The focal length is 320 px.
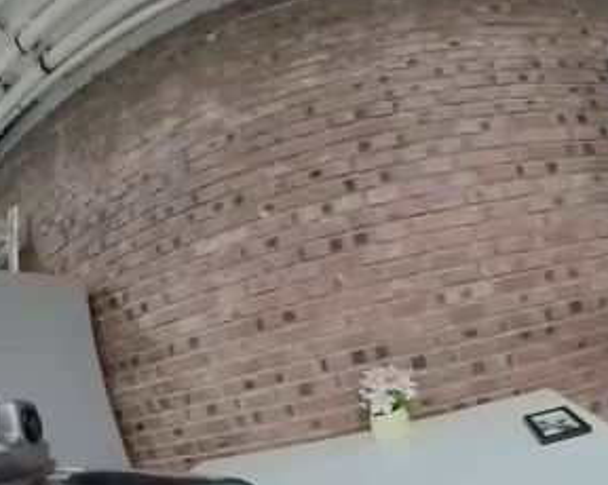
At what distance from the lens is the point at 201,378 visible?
3.519ft

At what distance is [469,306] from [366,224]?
39.8 cm

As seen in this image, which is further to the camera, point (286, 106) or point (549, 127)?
point (286, 106)

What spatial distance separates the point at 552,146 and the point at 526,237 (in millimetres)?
334

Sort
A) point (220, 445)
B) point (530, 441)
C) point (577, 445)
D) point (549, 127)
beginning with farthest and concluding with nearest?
1. point (220, 445)
2. point (549, 127)
3. point (530, 441)
4. point (577, 445)

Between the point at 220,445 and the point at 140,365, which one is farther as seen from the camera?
the point at 140,365

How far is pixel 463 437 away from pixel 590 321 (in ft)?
1.904

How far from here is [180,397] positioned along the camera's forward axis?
109.0cm

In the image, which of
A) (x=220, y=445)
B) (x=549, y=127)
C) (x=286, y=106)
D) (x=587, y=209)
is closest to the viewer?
(x=587, y=209)

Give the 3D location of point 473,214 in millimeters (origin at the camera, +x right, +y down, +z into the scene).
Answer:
(489, -109, 884)

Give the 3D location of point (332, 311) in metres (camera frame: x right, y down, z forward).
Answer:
(0.080, 0.202, 0.962)

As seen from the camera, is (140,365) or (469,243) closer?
(469,243)

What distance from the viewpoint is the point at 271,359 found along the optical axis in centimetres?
99.8

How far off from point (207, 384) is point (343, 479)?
0.632 metres

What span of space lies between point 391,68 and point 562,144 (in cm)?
62.1

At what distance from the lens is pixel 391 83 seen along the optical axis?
106.5 cm

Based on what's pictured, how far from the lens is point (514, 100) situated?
36.43 inches

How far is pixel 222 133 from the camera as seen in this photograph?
122.4 centimetres

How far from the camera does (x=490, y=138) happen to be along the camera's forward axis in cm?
92.0

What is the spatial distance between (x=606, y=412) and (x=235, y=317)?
127.8cm

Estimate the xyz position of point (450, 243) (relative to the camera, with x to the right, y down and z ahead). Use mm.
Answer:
(420, -14, 888)

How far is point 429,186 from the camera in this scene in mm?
946

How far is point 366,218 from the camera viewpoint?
987mm
